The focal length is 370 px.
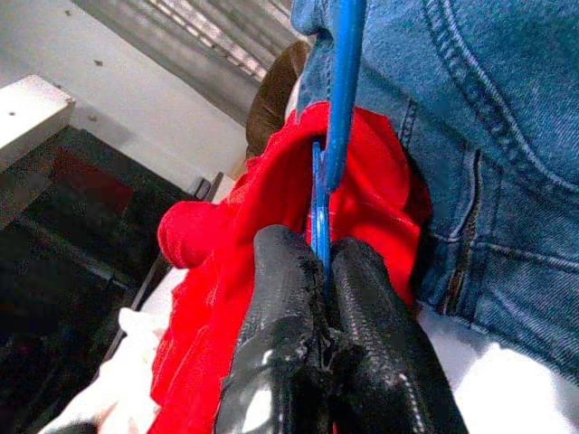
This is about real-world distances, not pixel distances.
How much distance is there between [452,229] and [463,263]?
0.053 ft

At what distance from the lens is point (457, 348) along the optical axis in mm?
151

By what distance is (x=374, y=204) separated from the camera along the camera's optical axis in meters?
0.154

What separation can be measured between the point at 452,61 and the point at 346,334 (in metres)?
0.101

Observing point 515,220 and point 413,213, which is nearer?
point 515,220

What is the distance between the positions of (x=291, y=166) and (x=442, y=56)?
0.212 feet

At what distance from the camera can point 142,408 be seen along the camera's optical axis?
398mm

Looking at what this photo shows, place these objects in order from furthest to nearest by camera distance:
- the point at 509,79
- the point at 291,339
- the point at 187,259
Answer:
the point at 187,259 → the point at 509,79 → the point at 291,339

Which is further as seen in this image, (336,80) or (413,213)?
(413,213)

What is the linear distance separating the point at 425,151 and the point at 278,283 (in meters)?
0.132

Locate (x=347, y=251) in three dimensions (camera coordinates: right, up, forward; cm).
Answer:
(1.4, -0.9, 8.8)

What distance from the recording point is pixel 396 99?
187 mm

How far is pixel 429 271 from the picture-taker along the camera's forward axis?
171mm

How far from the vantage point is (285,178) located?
14.1 centimetres

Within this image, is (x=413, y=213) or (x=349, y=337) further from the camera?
(x=413, y=213)

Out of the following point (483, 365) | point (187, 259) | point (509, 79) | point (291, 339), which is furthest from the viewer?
point (187, 259)

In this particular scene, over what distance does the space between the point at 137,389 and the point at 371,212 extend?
0.410m

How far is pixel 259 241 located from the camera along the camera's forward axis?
0.091 m

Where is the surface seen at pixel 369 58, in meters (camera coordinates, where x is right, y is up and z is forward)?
(0.034, 0.066, 0.151)

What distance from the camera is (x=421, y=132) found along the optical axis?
0.174 m

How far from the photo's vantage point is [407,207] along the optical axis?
0.168 m

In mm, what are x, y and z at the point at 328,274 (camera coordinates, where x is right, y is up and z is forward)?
(9, -13, 82)

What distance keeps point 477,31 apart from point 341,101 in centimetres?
7.4
